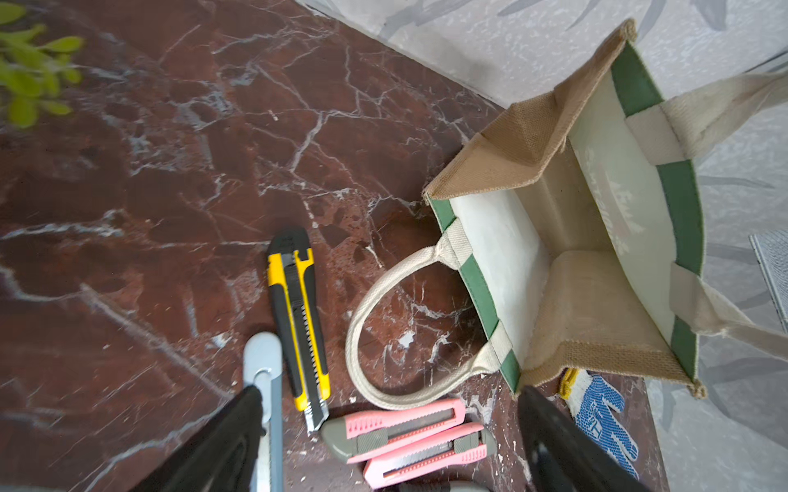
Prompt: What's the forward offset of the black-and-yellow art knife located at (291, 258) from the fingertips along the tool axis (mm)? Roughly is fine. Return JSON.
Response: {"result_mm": 148}

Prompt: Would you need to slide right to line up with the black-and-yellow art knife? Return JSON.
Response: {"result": false}

